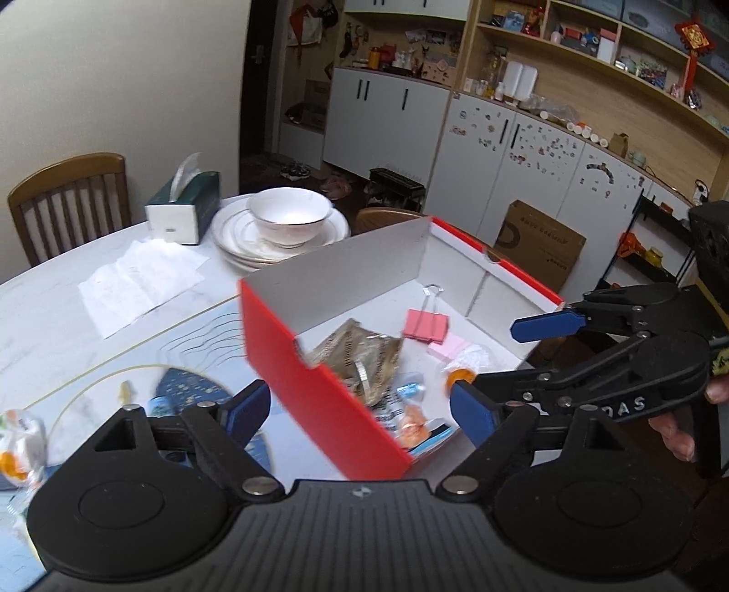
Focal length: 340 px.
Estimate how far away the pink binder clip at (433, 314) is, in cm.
41.2
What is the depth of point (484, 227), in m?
1.889
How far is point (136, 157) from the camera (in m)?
0.920
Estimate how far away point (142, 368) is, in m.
0.311
